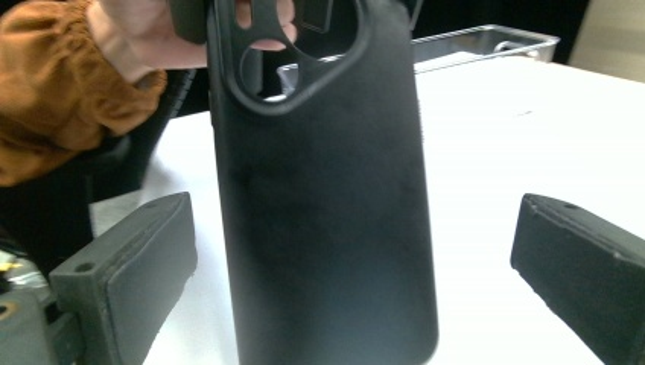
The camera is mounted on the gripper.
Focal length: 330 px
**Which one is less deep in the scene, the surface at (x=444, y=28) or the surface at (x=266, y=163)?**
the surface at (x=266, y=163)

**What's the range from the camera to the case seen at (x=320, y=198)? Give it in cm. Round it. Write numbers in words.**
ten centimetres

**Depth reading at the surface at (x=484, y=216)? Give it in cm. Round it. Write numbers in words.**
twenty-three centimetres

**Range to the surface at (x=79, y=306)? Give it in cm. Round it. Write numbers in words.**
six centimetres

